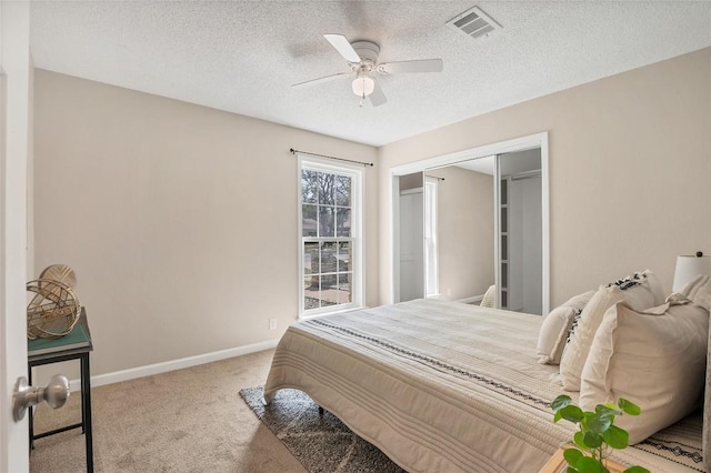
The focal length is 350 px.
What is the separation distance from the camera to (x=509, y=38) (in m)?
2.32

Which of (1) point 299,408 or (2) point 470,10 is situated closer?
(2) point 470,10

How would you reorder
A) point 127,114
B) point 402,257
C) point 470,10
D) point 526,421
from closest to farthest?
point 526,421, point 470,10, point 127,114, point 402,257

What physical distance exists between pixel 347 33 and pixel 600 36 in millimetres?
1647

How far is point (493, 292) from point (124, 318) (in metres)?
3.51

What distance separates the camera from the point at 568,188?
3.13 meters

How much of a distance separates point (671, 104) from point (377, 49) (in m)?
2.19

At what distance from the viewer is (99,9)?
79.2 inches

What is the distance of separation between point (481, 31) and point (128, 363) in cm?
376

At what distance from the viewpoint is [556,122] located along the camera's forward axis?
3.20 m

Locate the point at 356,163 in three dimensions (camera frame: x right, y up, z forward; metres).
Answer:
(0.01, 0.98, 4.74)

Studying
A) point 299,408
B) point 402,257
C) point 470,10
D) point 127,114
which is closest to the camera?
point 470,10

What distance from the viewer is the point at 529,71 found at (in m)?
2.80

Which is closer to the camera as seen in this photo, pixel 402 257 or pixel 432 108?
pixel 432 108

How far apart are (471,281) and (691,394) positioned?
2.91 metres

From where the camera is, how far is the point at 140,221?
10.3 feet

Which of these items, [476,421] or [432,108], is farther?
[432,108]

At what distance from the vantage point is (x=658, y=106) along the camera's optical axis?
264 centimetres

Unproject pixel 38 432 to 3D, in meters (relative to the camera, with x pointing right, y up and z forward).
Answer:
(-2.00, -1.24, 2.23)

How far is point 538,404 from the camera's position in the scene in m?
1.35

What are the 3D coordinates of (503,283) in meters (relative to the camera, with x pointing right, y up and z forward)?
(1.53, -0.49, 3.64)

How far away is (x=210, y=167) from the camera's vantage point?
11.5 feet

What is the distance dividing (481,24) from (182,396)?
334 centimetres
